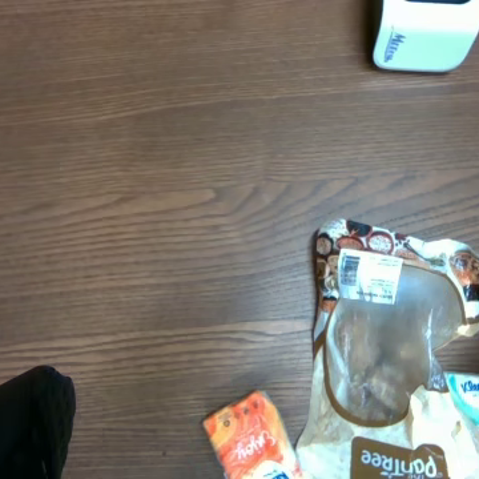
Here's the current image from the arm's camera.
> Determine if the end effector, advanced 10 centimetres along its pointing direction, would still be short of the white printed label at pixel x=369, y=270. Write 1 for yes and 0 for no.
1
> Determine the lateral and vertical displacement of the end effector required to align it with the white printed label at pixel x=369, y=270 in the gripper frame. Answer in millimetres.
Shift 71 millimetres right and 91 millimetres down.
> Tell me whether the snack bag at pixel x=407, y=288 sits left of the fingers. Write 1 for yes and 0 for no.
0
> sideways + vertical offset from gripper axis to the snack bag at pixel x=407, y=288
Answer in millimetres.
Move the gripper 96 millimetres right and 96 millimetres down.
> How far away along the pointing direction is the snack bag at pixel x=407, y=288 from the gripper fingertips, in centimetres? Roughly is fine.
19 centimetres more.
